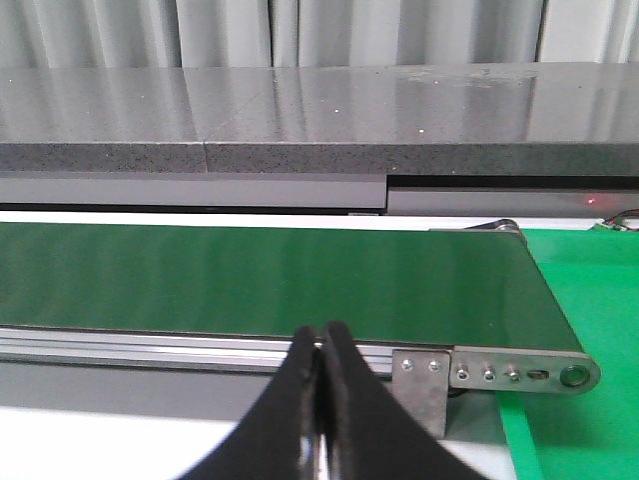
Q1. How long is a straight line from the fingertips to the metal rail located at (180, 344)? [inches] Reply in plain English.
A1. About 8.6 in from the metal rail located at (180, 344).

